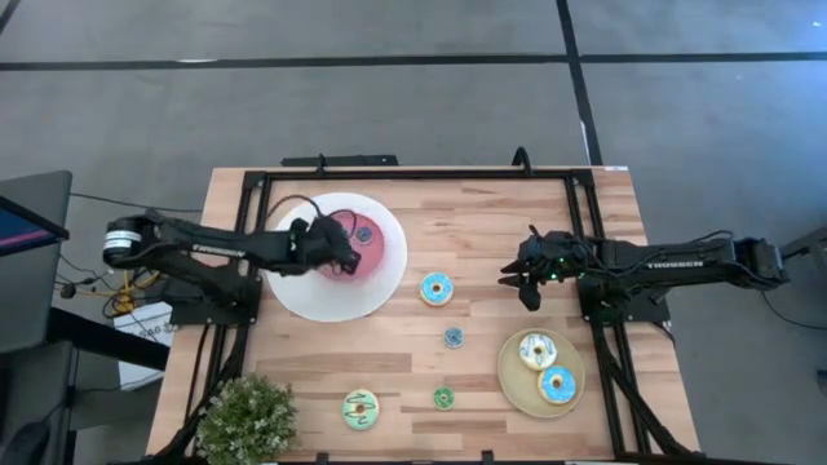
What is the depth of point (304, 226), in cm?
95.7
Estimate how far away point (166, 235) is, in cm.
67.9
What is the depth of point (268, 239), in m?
0.790
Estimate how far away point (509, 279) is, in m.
0.951
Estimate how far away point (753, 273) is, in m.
0.729
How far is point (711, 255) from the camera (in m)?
0.730
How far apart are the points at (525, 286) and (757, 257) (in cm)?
41.2
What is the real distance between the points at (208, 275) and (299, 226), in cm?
21.6
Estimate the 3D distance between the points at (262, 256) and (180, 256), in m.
0.170
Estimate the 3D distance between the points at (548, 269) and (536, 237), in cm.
10.5
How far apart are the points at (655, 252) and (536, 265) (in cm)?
22.0
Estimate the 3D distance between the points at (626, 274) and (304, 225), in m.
0.698
